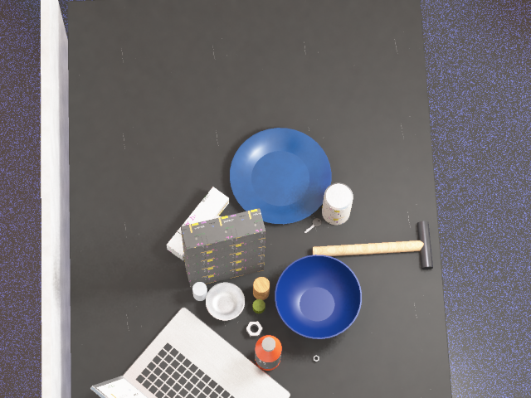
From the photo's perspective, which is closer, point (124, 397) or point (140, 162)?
point (124, 397)

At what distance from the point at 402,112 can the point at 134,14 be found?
69.2 centimetres

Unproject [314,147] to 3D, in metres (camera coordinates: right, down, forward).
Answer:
(0.116, -0.122, 3.982)

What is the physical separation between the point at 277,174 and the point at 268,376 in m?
0.485

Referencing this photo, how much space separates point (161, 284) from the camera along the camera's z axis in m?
3.894

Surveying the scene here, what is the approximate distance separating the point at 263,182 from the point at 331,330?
395mm

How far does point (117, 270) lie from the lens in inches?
153.68

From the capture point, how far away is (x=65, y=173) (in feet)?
13.597

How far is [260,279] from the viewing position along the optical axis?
3.831 m

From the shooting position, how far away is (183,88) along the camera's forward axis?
404.7 centimetres

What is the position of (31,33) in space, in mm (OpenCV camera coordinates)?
(-675, -479, 4890)

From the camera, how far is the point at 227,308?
387.5 centimetres

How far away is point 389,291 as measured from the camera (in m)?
3.897

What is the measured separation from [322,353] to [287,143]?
512mm

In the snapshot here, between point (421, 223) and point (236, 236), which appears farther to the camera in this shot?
point (421, 223)

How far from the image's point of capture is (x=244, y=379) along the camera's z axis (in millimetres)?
3816

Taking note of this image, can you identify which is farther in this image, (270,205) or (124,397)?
(270,205)
